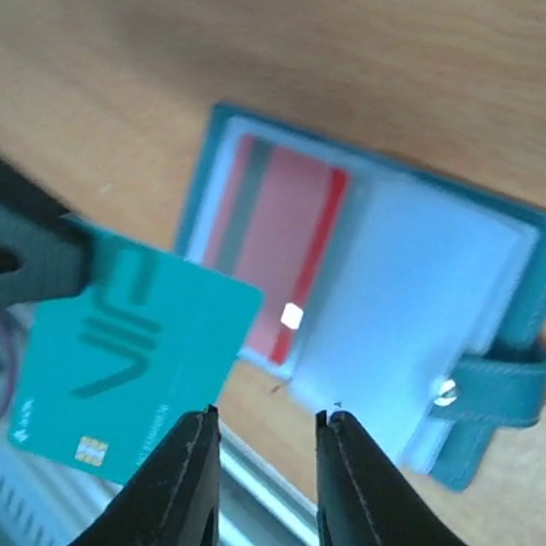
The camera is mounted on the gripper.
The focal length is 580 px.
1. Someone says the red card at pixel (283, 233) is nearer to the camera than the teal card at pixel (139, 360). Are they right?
No
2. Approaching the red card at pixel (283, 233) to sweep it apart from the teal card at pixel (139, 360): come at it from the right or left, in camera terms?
Left
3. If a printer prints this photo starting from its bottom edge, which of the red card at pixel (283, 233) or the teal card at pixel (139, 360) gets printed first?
The teal card
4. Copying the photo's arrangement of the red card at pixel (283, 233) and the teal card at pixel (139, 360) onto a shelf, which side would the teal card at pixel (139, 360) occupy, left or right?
Left
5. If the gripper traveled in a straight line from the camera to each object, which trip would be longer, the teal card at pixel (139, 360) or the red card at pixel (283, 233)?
The red card
